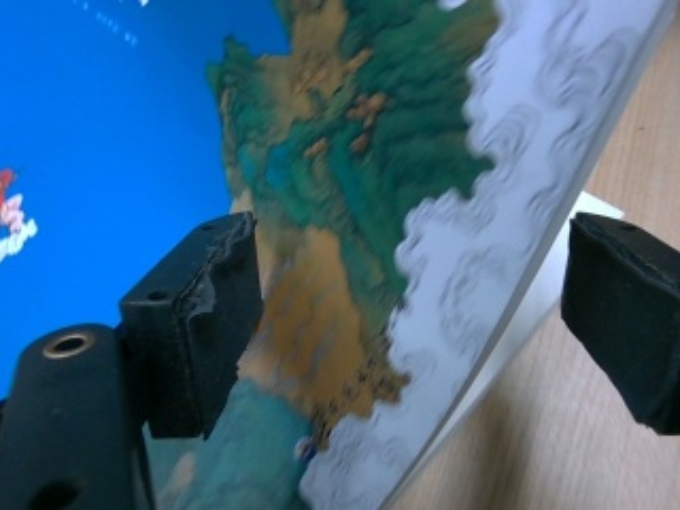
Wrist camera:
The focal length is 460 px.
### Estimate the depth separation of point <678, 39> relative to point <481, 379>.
Depth difference is 0.060 meters.

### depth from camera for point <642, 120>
About 0.166 meters.

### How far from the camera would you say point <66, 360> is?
It's about 0.065 meters away.

